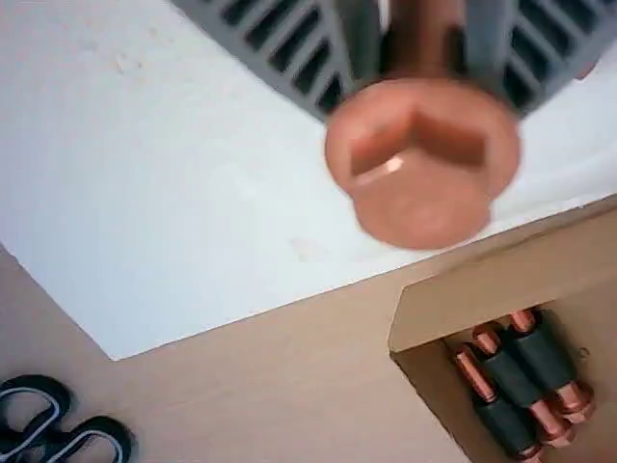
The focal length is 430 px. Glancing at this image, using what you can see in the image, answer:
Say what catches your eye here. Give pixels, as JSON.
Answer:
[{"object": "copper bolt", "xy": [421, 155]}]

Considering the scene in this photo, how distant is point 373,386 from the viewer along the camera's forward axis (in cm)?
29.4

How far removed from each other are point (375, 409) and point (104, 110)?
24.8cm

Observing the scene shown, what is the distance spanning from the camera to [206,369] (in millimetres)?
304

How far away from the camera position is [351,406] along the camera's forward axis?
0.979ft

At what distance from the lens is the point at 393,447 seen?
300 millimetres

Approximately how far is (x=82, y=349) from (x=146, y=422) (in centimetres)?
6.8

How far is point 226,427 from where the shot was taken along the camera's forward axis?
0.30m

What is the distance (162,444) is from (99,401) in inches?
2.09

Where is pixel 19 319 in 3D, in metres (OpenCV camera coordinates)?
(-0.202, 0.062, 0.306)

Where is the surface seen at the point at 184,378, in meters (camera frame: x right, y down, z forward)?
(-0.086, 0.102, 0.305)

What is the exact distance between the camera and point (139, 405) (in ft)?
0.99

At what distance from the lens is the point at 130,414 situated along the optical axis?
11.78 inches

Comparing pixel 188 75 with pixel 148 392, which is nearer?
pixel 188 75

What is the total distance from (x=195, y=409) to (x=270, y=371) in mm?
60

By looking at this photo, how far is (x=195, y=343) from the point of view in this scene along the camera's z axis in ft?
0.99
